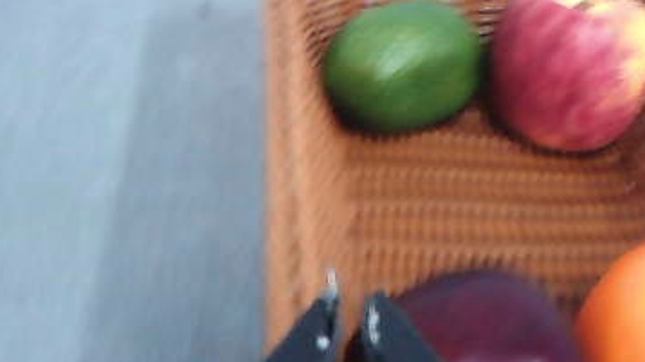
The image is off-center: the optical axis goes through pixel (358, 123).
What would the coordinates of the red-yellow apple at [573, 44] be in the camera's reference frame (x right, y down, z forward), in inches? Answer: [3.5, -1.3, 13.2]
